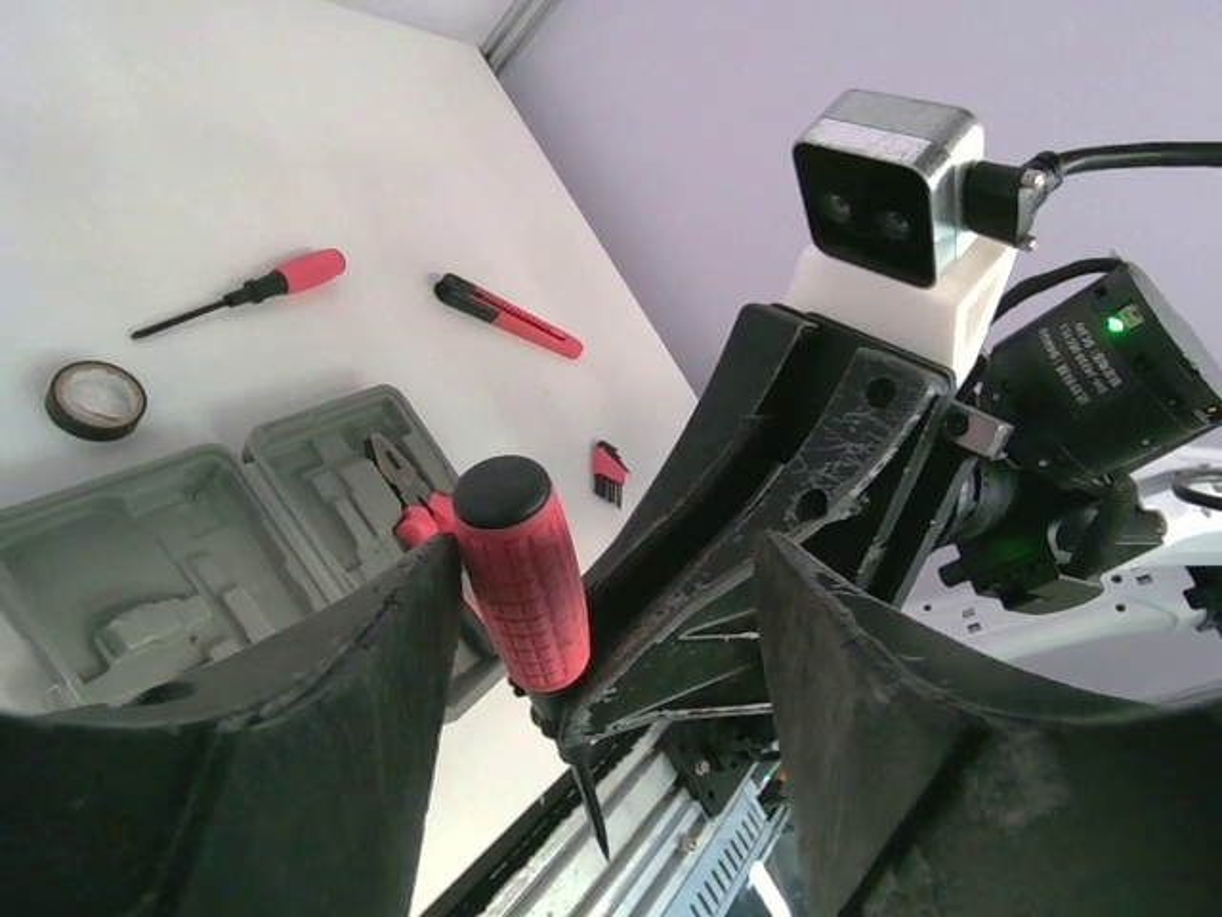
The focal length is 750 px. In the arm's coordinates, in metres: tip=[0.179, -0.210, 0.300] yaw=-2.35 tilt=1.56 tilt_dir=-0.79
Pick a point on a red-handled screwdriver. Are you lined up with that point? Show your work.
Red-handled screwdriver: at (510, 526)
Going straight down, the gripper lands at: (579, 568)
Offset right in the picture ~ -0.025 m
Offset up in the picture ~ -0.006 m, ignoring height (the point only appears above the landing spot because of the viewpoint)
Picture right, in the arm's axes = (cos(yaw), sin(yaw)) = (cos(-2.35), sin(-2.35)) = (-0.703, -0.711)
Picture up, in the arm's axes = (-sin(yaw), cos(yaw)) = (0.711, -0.703)
Move = offset right * picture right + offset up * picture up = -0.025 * (-0.703, -0.711) + (-0.006) * (0.711, -0.703) = (0.013, 0.022) m
Goal = tip + move = (0.179, -0.210) + (0.013, 0.022) = (0.192, -0.188) m
Distance to move = sqrt(0.013**2 + 0.022**2) = 0.026 m
Lined up (within 0.02 m)? 0.026 >= 0.02, so no
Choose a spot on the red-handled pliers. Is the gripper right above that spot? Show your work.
Red-handled pliers: at (426, 516)
Going straight down, the gripper lands at: (579, 568)
Offset right in the picture ~ 0.087 m, ignoring height (the point only appears left of the landing spot because of the viewpoint)
Offset up in the picture ~ 0.190 m
Picture right, in the arm's axes = (cos(yaw), sin(yaw)) = (cos(-2.35), sin(-2.35)) = (-0.703, -0.711)
Picture up, in the arm's axes = (-sin(yaw), cos(yaw)) = (0.711, -0.703)
Move = offset right * picture right + offset up * picture up = 0.087 * (-0.703, -0.711) + 0.190 * (0.711, -0.703) = (0.074, -0.195) m
Goal = tip + move = (0.179, -0.210) + (0.074, -0.195) = (0.253, -0.405) m
Distance to move = sqrt(0.074**2 + (-0.195)**2) = 0.209 m
Lined up (within 0.02 m)? 0.209 >= 0.02, so no
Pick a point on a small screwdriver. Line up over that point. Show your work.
Small screwdriver: at (316, 268)
Going straight down, the gripper lands at: (579, 568)
Offset right in the picture ~ -0.028 m
Offset up in the picture ~ 0.347 m
Picture right, in the arm's axes = (cos(yaw), sin(yaw)) = (cos(-2.35), sin(-2.35)) = (-0.703, -0.711)
Picture up, in the arm's axes = (-sin(yaw), cos(yaw)) = (0.711, -0.703)
Move = offset right * picture right + offset up * picture up = -0.028 * (-0.703, -0.711) + 0.347 * (0.711, -0.703) = (0.266, -0.224) m
Goal = tip + move = (0.179, -0.210) + (0.266, -0.224) = (0.445, -0.434) m
Distance to move = sqrt(0.266**2 + (-0.224)**2) = 0.348 m
Lined up to begin with (within 0.02 m)? 0.348 >= 0.02, so no
